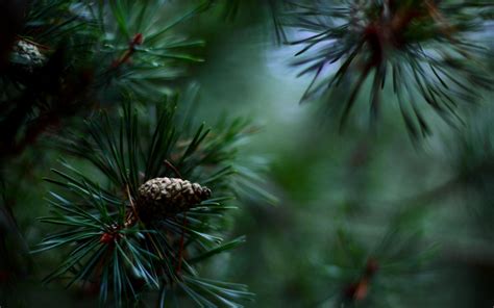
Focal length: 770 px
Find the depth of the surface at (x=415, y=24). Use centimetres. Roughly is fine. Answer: The depth is 47 cm.
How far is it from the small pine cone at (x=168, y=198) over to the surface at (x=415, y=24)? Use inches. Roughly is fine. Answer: Looks like 7 in.
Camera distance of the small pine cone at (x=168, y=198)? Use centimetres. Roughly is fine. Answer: Close to 42 cm.
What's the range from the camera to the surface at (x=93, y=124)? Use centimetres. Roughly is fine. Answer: Depth: 44 cm.
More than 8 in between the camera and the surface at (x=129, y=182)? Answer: Yes
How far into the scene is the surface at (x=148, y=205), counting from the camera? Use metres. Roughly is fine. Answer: Estimated at 0.42 m.
